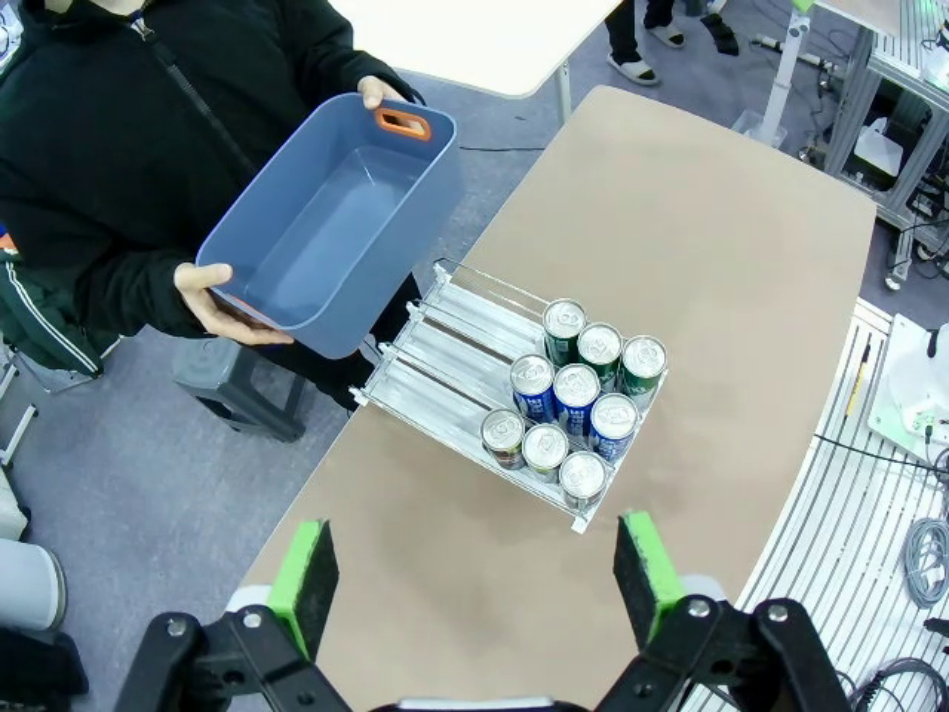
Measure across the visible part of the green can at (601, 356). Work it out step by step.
True span ≈ 4.6 cm
Endpoints: (579, 356), (619, 356)
Span in the image = 619 - 579 = 40 px
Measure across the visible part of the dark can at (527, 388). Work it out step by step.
True span ≈ 4.3 cm
Endpoints: (514, 389), (552, 388)
Span in the image = √((552 - 514)² + (389 - 388)²) = 38 px
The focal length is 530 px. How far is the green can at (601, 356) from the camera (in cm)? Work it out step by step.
Depth = focal length × true span / span in the image = 530 × 4.6 / 40 = 61.0 cm
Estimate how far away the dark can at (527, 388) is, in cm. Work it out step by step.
Depth = focal length × true span / span in the image = 530 × 4.3 / 38 = 60.0 cm
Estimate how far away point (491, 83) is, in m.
1.01
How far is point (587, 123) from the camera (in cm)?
91.0
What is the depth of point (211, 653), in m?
0.09
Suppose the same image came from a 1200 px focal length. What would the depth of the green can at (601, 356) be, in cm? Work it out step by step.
Depth = focal length × true span / span in the image = 1200 × 4.6 / 40 = 138.0 cm
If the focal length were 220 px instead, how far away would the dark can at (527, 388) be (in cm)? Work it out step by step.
Depth = focal length × true span / span in the image = 220 × 4.3 / 38 = 24.9 cm
